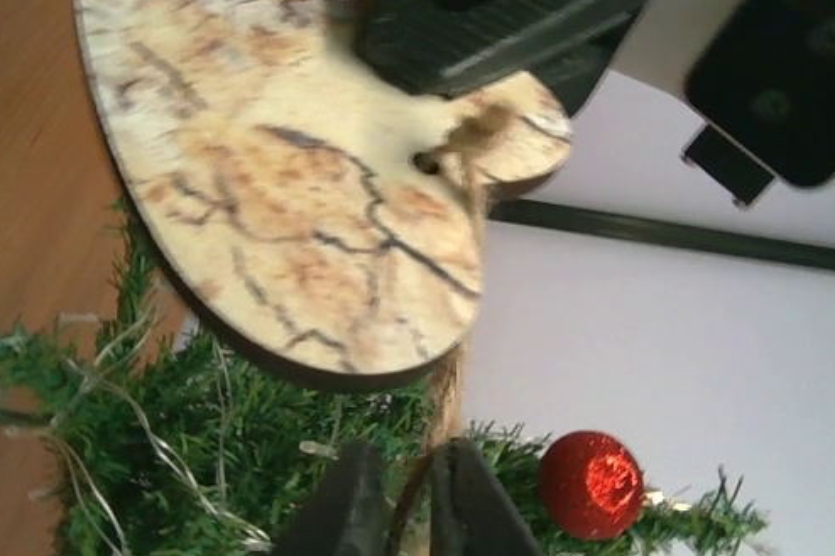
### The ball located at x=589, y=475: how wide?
0.047 m

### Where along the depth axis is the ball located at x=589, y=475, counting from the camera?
0.294 m

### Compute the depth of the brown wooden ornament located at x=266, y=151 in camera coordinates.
0.083 m

